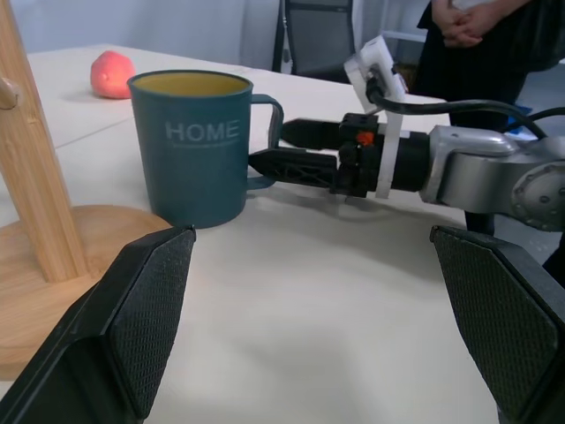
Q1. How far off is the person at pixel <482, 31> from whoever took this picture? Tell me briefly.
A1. 0.885 meters from the camera.

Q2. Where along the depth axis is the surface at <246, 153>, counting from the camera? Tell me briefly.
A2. The surface at <246, 153> sits about 0.252 meters away.

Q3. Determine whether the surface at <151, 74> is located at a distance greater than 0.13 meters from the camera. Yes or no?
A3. yes

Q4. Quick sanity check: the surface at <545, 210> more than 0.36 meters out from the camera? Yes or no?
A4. no

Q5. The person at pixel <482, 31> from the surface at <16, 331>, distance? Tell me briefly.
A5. Approximately 1.100 meters.

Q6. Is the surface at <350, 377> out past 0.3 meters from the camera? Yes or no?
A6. no

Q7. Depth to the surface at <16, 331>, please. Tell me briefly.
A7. The camera is 0.167 meters from the surface at <16, 331>.

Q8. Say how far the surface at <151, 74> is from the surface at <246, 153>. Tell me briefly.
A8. ~0.082 meters

